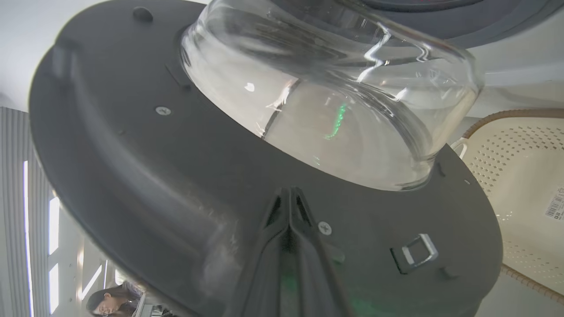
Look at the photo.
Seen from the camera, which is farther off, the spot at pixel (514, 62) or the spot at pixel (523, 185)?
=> spot at pixel (523, 185)
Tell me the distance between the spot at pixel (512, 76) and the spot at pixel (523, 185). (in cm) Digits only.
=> 17.0
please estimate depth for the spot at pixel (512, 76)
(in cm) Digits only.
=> 28.6
